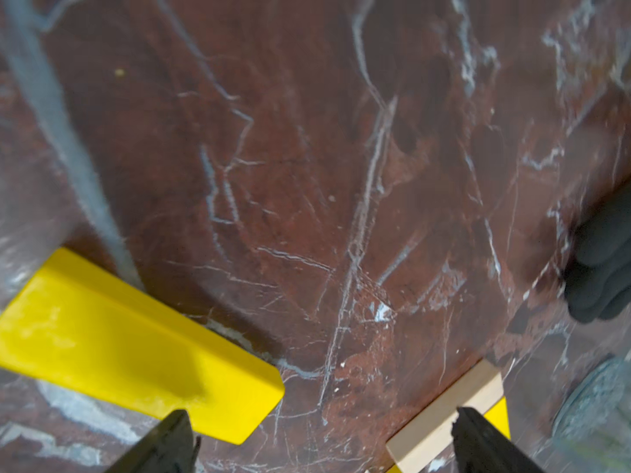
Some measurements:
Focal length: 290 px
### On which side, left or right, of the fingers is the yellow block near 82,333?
left

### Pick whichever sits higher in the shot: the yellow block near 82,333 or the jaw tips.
the yellow block near 82,333

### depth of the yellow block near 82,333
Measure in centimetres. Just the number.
8.2

